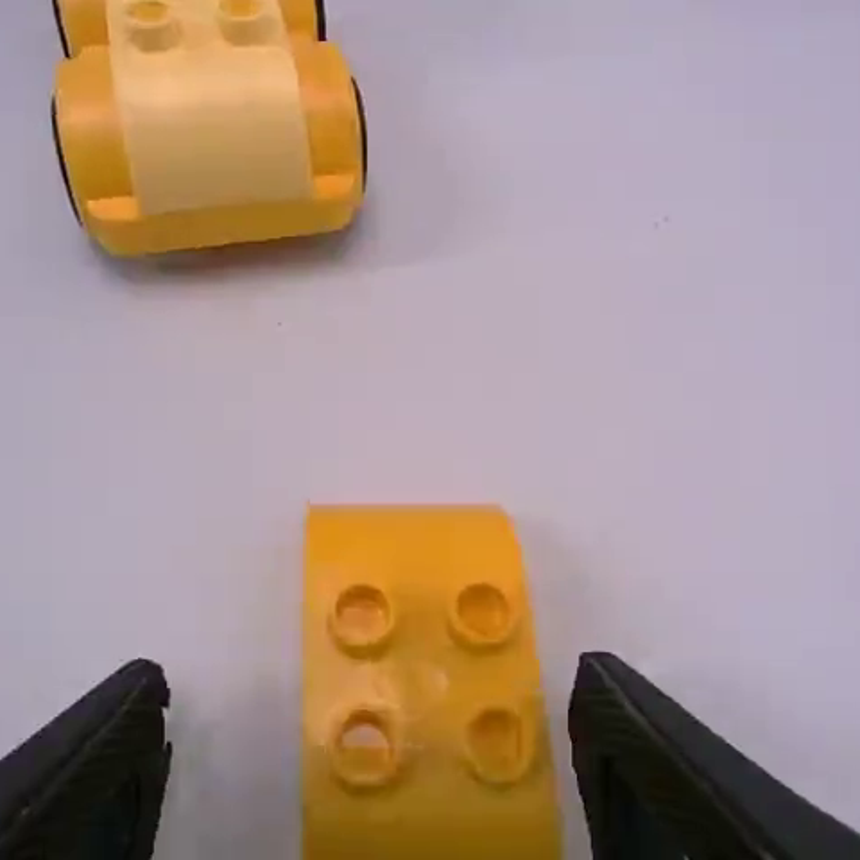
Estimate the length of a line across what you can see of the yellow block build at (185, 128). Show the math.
Physical span ≈ 5.7 cm
Opposite edges: (54, 128), (364, 128)
Span in the image = 364 − 54 = 310 px
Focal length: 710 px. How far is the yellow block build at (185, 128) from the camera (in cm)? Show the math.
Depth = focal length × physical span / span in the image = 710 × 5.7 / 310 = 13.1 cm
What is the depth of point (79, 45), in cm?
15.0
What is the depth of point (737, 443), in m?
0.139
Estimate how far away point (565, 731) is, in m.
0.110
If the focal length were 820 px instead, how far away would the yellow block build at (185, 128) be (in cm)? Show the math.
Depth = focal length × physical span / span in the image = 820 × 5.7 / 310 = 15.1 cm
